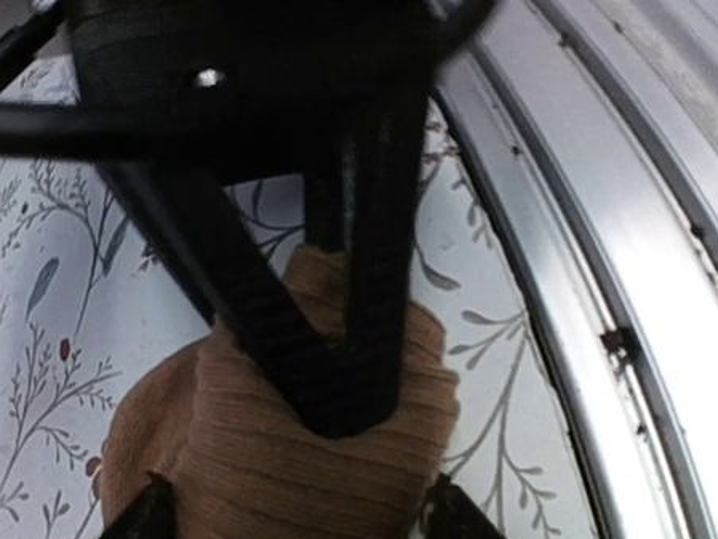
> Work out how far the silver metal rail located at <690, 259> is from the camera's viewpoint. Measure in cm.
11.0 centimetres
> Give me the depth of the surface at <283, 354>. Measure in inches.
3.4 inches
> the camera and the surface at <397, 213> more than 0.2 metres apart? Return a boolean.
false
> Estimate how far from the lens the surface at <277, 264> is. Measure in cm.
14.8 centimetres
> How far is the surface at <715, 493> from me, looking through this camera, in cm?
8.9 centimetres
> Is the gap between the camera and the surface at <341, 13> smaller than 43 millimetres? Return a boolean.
false
